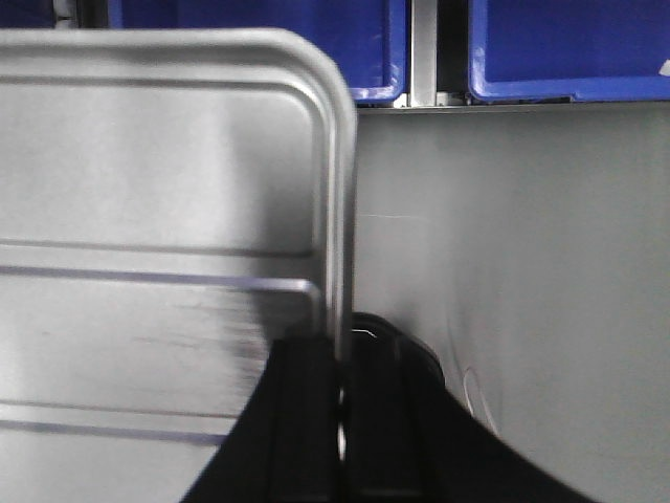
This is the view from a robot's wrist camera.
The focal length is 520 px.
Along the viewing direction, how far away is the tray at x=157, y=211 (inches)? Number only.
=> 5.1
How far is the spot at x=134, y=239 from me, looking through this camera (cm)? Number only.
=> 12.9
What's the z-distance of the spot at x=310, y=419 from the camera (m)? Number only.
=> 0.082
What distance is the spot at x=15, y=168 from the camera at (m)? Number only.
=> 0.131
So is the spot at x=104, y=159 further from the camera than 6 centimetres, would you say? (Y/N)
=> Y.
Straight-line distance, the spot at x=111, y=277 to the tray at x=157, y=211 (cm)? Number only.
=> 2.1
